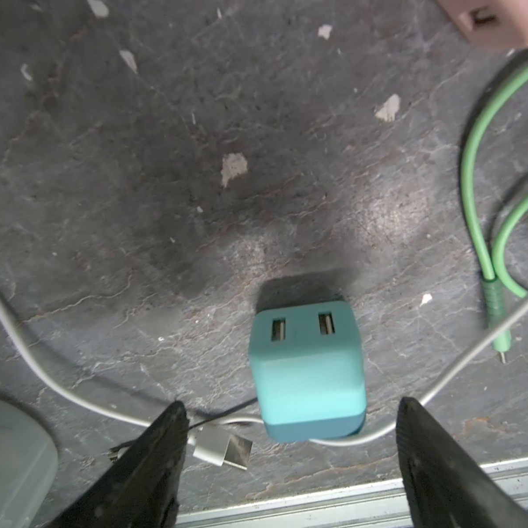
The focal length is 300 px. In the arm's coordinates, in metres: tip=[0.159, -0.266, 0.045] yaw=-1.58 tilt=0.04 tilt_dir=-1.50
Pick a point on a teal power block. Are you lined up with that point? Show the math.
Teal power block: pixel (307, 360)
Spot straight below the gripper: (292, 395)
Offset right in the image ≈ 0.005 m
Offset up in the image ≈ 0.014 m
Image right, in the arm's axes = (cos(yaw), sin(yaw)) = (cos(-1.58), sin(-1.58)) = (-0.009, -1.000)
Image up, in the arm's axes = (-sin(yaw), cos(yaw)) = (1.000, -0.009)
Move = offset right × image right + offset up × image up = 0.005 × (-0.009, -1.000) + 0.014 × (1.000, -0.009) = (0.014, -0.005) m
New position = tip + move = (0.159, -0.266) + (0.014, -0.005) = (0.173, -0.271) m
Distance to move = √(0.014² + (-0.005)²) = 0.015 m
Lined up (within 0.02 m)? 0.015 < 0.02, so yes
